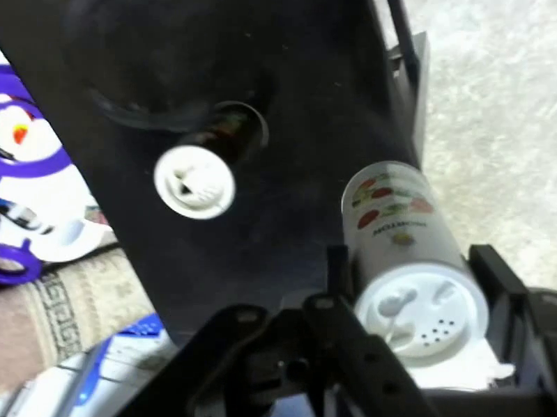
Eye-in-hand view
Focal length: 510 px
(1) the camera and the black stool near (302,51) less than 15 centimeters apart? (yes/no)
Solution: No.
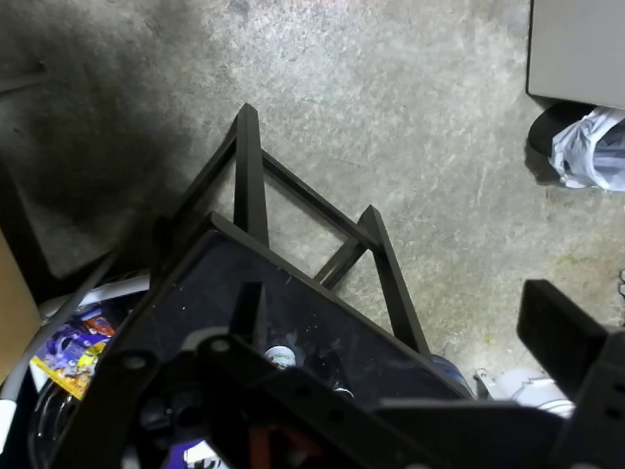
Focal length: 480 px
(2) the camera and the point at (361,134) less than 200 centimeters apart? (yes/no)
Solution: Yes.
